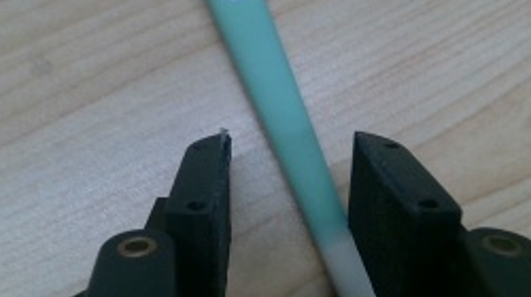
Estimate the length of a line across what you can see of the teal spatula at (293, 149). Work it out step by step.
Physical span ≈ 1.1 cm
Endpoints: (276, 157), (317, 140)
Span in the image = √((317 − 276)² + (157 − 140)²) = 44 px
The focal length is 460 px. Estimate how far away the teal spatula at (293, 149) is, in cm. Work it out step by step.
Distance = focal length × physical span ÷ span in the image = 460 × 1.1 ÷ 44 = 11.5 cm
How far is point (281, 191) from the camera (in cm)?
11.5
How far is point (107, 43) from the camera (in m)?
0.12
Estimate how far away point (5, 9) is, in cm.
12.3
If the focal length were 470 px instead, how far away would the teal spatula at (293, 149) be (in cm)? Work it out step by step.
Distance = focal length × physical span ÷ span in the image = 470 × 1.1 ÷ 44 = 11.8 cm
